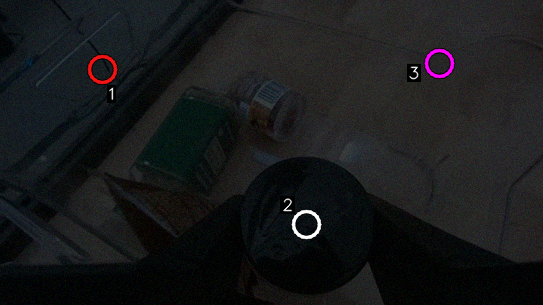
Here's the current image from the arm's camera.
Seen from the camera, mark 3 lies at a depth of 233 mm.
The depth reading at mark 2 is 79 mm.
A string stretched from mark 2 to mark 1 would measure 253 mm.
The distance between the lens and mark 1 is 245 mm.
